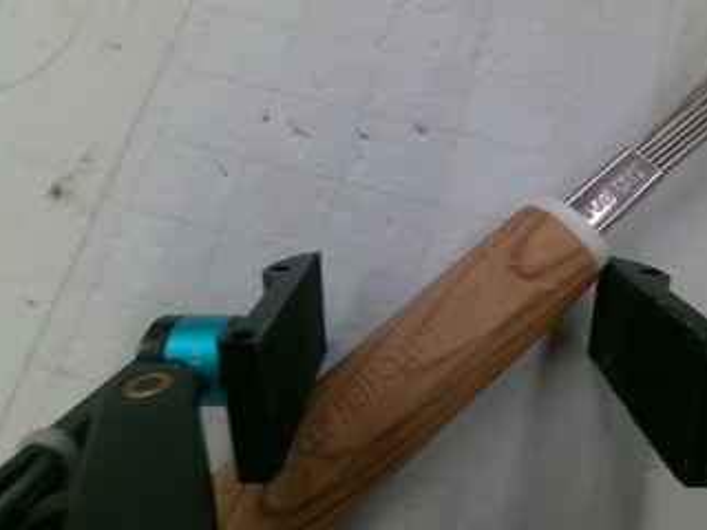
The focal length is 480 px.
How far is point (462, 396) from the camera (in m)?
0.090
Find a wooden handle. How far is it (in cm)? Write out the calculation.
Location: (394, 391)
Endpoints: (365, 343), (441, 426)
Size in the image = √((441 − 365)² + (426 − 343)²) = 113 px
Actual size ≈ 2.1 cm
Distance = focal length × actual size ÷ size in the image = 480 × 2.1 ÷ 113 = 8.9 cm
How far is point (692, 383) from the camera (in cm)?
6.6
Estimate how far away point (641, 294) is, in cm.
7.7
